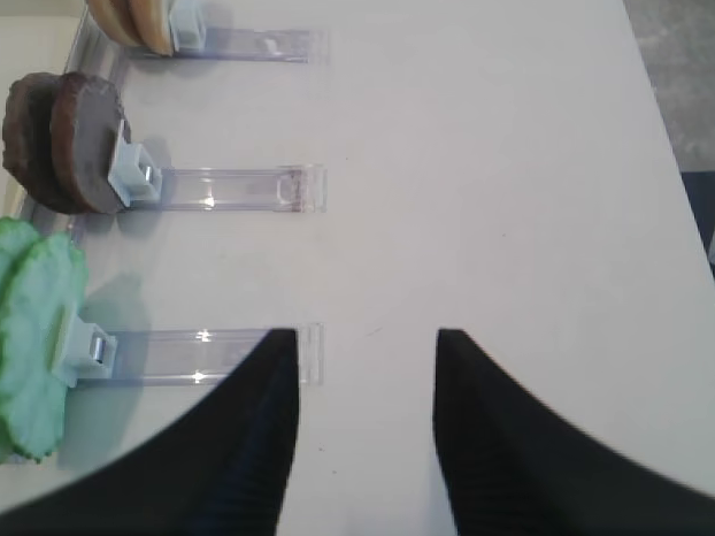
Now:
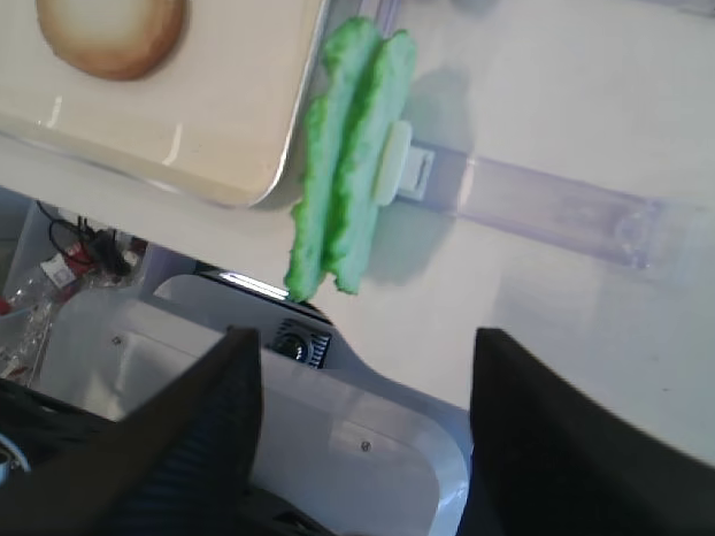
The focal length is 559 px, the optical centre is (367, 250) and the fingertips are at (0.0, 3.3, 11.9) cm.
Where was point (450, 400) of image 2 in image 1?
out of view
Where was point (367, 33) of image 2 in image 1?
[24, 229]
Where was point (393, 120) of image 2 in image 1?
[64, 303]
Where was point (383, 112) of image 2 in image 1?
[44, 283]
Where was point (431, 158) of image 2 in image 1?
[114, 340]
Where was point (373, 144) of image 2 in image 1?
[35, 304]
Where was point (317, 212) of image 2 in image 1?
out of view
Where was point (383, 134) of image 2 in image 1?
[52, 310]
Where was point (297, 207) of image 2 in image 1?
out of view
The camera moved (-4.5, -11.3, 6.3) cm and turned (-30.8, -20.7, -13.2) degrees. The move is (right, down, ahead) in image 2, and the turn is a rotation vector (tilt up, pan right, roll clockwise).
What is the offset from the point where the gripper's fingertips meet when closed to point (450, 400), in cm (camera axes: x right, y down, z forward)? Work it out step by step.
In image 1: out of view, so can't triangulate
Depth by eye ≈ 30.0 cm
Right of the camera = (x - centre x) · depth / focal length = (450 - 367) · 30.0 / 559 = 4.5 cm
Down from the camera = (y - centre y) · depth / focal length = (400 - 250) · 30.0 / 559 = 8.1 cm
Offset = (right, down, depth) - fingertips = (4.5, 8.1, 30.0) - (0.0, 3.3, 11.9) = (4.5, 4.8, 18.1) cm
Is that point where the fingertips would close? no
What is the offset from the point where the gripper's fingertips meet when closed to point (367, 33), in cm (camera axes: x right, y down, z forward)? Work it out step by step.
In image 1: (24, 229)
Lens distortion: small
With the camera's turn undone = (24, 229) rotated by (30.8, 20.7, 13.2) degrees = (271, -149)
Disparity in y = -149 - 33 = -182 px
Pixels from centre = -149 - 250 = -399 px
Depth = (focal length · move down - pixels from centre · move ahead) / disparity = (559 · (-11.3) - (-399) · 6.3) / (-182) = (-6316.7 - (-2513.7)) / (-182) = -3803 / (-182) = 20.9 cm
Right of the camera = (x - centre x) · depth / focal length = (367 - 367) · 20.9 / 559 = 0.0 cm
Down from the camera = (y - centre y) · depth / focal length = (33 - 250) · 20.9 / 559 = -8.1 cm
Offset = (right, down, depth) - fingertips = (0.0, -8.1, 20.9) - (0.0, 3.3, 11.9) = (0.0, -11.4, 9.0) cm
Is that point where the fingertips would close? no
